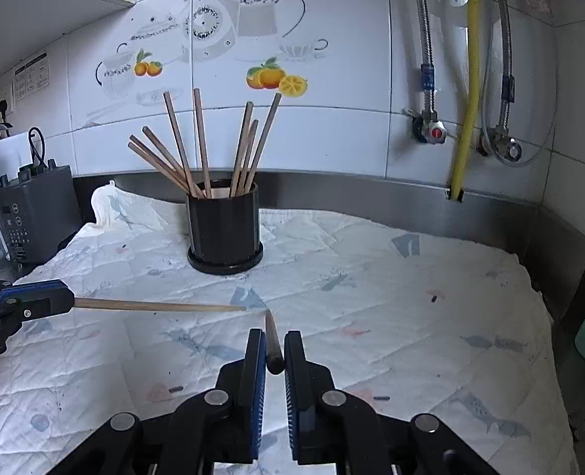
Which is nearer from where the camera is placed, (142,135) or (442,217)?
(442,217)

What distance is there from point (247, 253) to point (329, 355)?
0.639 ft

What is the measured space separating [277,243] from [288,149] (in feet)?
0.51

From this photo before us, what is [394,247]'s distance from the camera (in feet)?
1.46

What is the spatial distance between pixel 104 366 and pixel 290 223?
0.35 meters

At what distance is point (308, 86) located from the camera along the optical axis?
43.7 cm

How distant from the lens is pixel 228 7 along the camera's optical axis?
39.0cm

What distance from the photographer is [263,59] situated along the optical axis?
16.77 inches

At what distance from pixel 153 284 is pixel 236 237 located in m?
0.13

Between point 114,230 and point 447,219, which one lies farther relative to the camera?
point 114,230

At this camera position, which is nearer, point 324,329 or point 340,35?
point 324,329

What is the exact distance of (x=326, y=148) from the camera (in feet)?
1.55

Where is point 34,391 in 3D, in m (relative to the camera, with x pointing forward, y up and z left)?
(0.186, -0.148, 0.253)

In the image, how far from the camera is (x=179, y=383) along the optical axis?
234 mm

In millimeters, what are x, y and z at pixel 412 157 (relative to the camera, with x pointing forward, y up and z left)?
(454, 131, -195)

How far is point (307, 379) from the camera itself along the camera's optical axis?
0.09m

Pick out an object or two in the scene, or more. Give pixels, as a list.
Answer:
- printed notice (32,78)

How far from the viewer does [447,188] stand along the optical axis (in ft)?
1.46
